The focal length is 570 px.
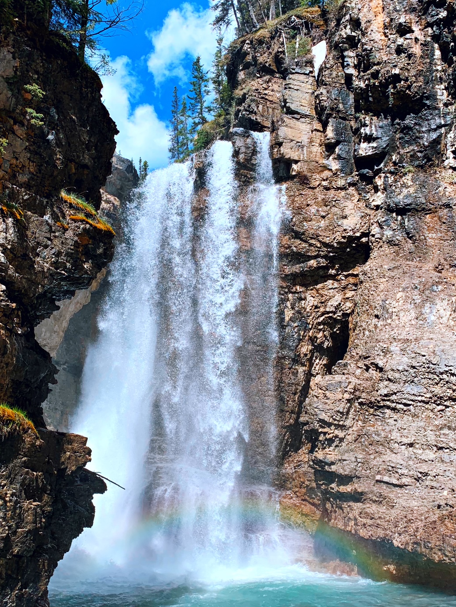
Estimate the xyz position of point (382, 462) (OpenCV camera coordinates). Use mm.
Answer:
(4435, 4570, 16324)

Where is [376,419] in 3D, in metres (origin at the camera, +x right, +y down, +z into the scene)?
(4.41, 3.47, 17.00)

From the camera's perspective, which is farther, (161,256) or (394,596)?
(161,256)

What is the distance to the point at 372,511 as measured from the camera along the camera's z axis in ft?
52.0

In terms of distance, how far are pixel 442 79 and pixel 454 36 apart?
4.34 feet

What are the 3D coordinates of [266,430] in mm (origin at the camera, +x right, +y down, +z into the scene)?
(1410, 4744, 21029)

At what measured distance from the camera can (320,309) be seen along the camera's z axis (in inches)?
840

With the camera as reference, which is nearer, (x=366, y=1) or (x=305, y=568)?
(x=305, y=568)

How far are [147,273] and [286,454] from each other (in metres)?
10.3

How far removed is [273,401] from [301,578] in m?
6.67

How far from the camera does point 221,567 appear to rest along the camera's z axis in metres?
18.0

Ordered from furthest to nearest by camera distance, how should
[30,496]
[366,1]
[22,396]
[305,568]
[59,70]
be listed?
1. [366,1]
2. [305,568]
3. [59,70]
4. [22,396]
5. [30,496]

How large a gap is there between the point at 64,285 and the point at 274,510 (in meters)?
11.5

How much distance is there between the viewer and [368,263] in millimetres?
20278

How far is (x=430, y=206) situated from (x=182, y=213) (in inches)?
420

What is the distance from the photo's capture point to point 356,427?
17367mm

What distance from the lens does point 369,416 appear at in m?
17.2

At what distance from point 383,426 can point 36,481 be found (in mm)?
10516

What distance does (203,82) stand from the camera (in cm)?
4879

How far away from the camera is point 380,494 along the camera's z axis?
1598 centimetres

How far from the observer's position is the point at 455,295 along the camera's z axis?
1758cm

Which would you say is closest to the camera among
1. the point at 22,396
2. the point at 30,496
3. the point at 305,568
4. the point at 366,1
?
the point at 30,496

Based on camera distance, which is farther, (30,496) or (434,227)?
(434,227)
